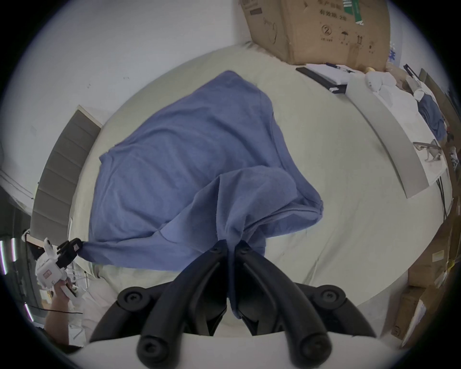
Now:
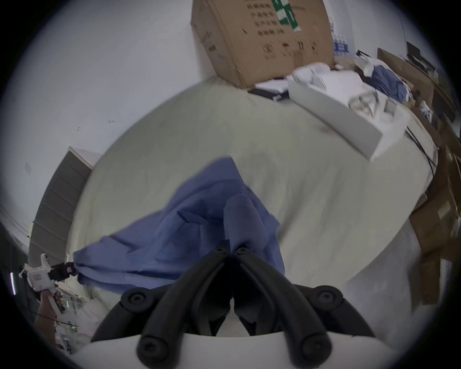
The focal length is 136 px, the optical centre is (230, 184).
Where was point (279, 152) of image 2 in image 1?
[337, 161]
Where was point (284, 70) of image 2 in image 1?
[338, 59]
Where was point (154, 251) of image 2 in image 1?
[179, 247]
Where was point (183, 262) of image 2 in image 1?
hidden
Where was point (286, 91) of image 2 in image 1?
[344, 85]
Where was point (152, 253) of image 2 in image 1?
[176, 248]
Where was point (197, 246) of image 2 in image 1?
hidden
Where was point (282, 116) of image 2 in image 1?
[340, 115]
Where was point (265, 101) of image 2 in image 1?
[320, 88]
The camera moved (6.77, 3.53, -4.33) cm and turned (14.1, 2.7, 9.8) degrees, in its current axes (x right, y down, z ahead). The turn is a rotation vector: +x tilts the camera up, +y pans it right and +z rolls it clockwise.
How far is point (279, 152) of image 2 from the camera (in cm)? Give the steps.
Same point in image 1: (337, 161)
Lens distortion: too large to triangulate
Estimated depth ≈ 22.5 cm
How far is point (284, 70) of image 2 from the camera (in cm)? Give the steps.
Same point in image 1: (338, 59)
Lens distortion: too large to triangulate
Estimated depth ≈ 40.3 cm
